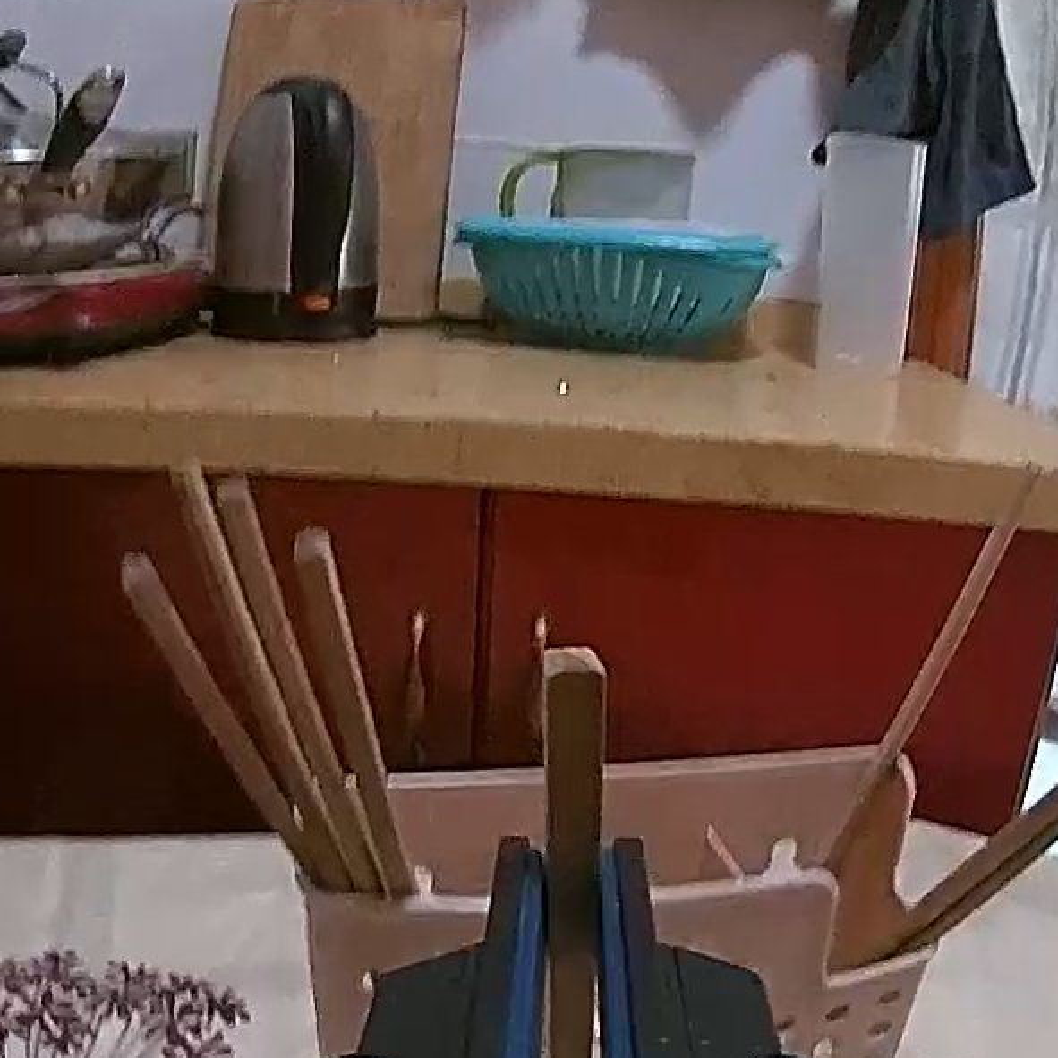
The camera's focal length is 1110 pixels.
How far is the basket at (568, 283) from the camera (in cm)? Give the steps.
True span: about 23.6 cm
Opposite edges: (480, 277), (755, 296)
Apparent span = sqrt((755 - 480)^2 + (296 - 277)^2) = 276 px
Depth = focal length * true span / apparent span = 1110 * 23.6 / 276 = 94.9 cm
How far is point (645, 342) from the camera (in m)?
0.92
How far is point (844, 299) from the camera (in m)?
0.92
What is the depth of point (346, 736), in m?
0.22
